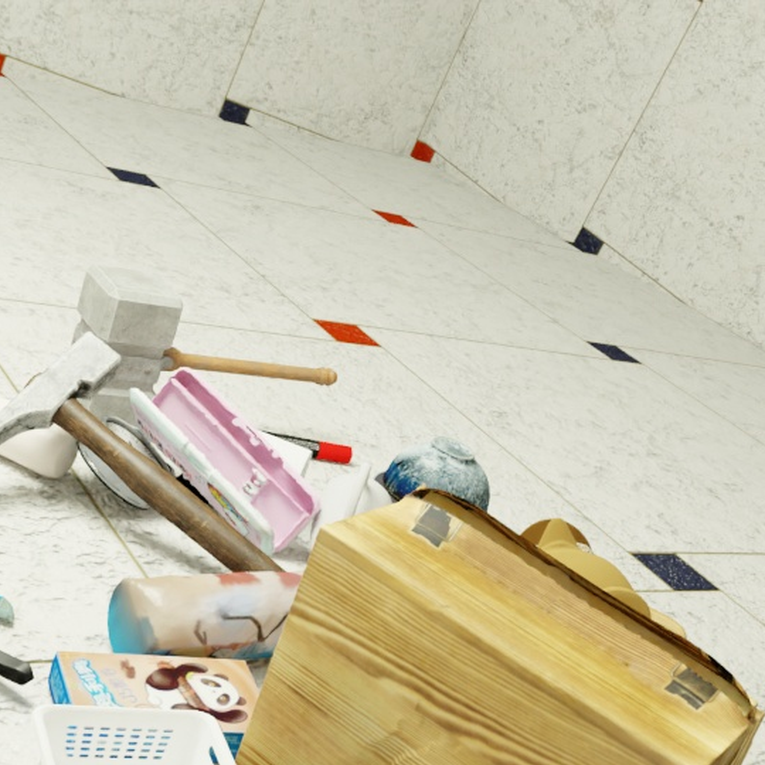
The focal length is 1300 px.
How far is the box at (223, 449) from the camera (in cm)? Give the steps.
Opposite edges: (133, 389), (294, 538)
Physical size parallel to the image plane ≈ 20.8 cm
Size in the image = √((294 − 133)² + (538 − 389)²) = 219 px
Distance from the camera = focal length × physical size / size in the image = 1300 × 20.8 / 219 = 123.5 cm
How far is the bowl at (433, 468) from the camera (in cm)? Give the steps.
Opposite edges: (378, 476), (489, 487)
Physical size parallel to the image plane ≈ 11.6 cm
Size in the image = √((489 − 378)² + (487 − 476)²) = 112 px
Distance from the camera = focal length × physical size / size in the image = 1300 × 11.6 / 112 = 134.6 cm
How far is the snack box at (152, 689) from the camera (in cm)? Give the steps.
Opposite edges: (55, 655), (252, 711)
Physical size parallel to the image plane ≈ 14.8 cm
Size in the image = √((252 − 55)² + (711 − 655)²) = 205 px
Distance from the camera = focal length × physical size / size in the image = 1300 × 14.8 / 205 = 93.9 cm
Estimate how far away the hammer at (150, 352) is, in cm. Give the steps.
Opposite edges: (92, 268), (331, 384)
Physical size parallel to the image plane ≈ 29.0 cm
Size in the image = √((331 − 92)² + (384 − 268)²) = 266 px
Distance from the camera = focal length × physical size / size in the image = 1300 × 29.0 / 266 = 141.7 cm
